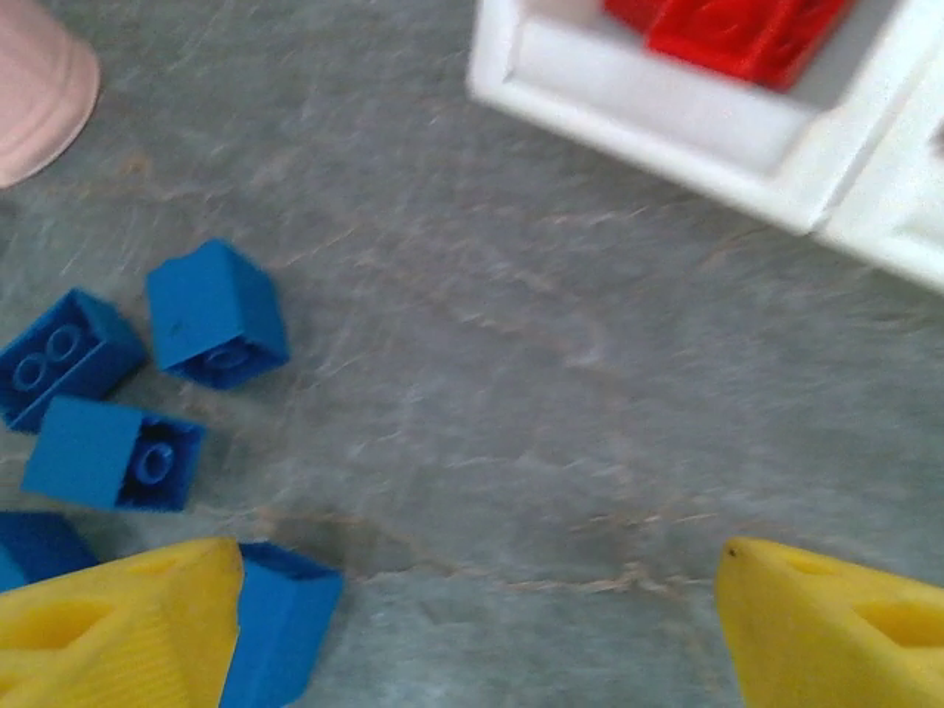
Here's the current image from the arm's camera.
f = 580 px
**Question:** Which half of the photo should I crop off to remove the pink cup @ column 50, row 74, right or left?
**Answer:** left

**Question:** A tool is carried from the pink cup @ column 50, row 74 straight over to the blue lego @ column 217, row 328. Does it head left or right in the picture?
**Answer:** right

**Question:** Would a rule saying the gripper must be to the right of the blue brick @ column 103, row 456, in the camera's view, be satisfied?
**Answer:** yes

